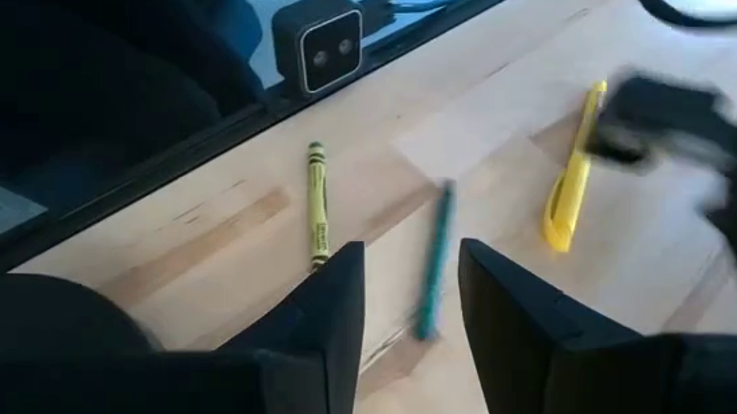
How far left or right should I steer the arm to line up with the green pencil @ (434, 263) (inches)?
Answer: 0.9 in to the right
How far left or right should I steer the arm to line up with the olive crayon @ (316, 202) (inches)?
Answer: 1.5 in to the left
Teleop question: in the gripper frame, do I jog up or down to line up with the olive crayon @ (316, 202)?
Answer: down
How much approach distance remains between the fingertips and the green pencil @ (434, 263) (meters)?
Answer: 0.089 m
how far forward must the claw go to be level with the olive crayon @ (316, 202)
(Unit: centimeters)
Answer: 11.3 cm
